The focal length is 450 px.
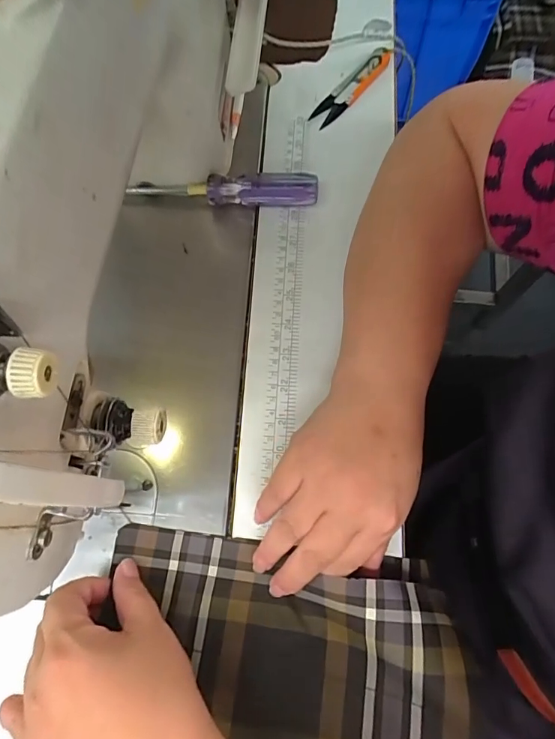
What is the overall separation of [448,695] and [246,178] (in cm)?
38.2

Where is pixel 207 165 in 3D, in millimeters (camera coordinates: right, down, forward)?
(-59, -172, 375)

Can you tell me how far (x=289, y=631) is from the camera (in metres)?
0.293

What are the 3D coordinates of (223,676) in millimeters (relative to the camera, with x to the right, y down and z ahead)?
(-34, 197, 287)

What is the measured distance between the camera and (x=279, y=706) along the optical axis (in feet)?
0.921

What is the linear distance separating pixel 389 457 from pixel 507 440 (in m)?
0.147

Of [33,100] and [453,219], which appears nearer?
[33,100]

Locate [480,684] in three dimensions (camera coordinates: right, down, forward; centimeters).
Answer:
(18.7, 29.0, 41.1)

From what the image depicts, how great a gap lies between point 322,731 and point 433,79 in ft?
2.369

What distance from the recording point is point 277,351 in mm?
351

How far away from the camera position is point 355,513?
9.95 inches

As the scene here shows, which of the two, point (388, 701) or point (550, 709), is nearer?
point (388, 701)

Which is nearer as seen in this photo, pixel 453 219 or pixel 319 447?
pixel 319 447

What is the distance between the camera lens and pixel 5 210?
148 mm

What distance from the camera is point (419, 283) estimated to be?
1.044 ft

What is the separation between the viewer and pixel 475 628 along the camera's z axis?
1.415 ft

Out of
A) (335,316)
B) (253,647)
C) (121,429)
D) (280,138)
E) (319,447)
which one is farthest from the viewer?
(280,138)

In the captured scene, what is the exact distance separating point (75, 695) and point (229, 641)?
0.331ft

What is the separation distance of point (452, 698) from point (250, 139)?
1.501ft

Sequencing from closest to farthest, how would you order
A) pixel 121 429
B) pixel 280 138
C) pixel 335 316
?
pixel 121 429 < pixel 335 316 < pixel 280 138

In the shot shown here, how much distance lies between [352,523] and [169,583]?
0.455 ft

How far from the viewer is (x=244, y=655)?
0.291 m

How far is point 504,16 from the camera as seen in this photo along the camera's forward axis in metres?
0.655
